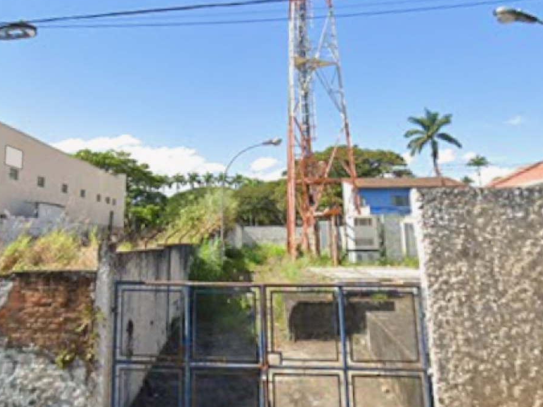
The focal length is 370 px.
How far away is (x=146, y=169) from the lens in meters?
41.0

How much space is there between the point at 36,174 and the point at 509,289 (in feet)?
80.1

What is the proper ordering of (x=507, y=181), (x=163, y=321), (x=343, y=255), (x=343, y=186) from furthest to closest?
(x=343, y=186) → (x=507, y=181) → (x=343, y=255) → (x=163, y=321)

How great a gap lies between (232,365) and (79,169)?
27062mm

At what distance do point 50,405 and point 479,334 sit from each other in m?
3.87

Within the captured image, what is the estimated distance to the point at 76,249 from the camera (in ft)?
15.4

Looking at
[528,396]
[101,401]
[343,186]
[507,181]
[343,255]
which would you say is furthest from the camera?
[343,186]

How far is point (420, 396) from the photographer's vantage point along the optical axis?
351 centimetres

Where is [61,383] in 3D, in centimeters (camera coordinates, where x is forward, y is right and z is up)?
(350, -192, -166)

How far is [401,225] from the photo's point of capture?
17.2 m

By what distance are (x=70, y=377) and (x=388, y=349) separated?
3.66 metres

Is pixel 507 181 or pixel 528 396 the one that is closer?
pixel 528 396

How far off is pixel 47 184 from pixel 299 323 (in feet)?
69.4

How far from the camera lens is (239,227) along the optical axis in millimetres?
26655

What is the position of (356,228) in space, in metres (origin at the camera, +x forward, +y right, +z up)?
(16.77, 3.92, -1.14)

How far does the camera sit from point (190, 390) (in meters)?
3.65

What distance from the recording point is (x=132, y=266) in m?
4.89

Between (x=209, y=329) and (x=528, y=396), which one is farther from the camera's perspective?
(x=209, y=329)

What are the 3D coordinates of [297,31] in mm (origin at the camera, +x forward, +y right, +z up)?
(17925, 1280, 8235)

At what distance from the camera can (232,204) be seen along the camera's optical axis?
22313 millimetres

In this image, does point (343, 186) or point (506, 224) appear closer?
point (506, 224)

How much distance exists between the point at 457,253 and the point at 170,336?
6406mm

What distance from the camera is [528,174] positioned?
757 inches
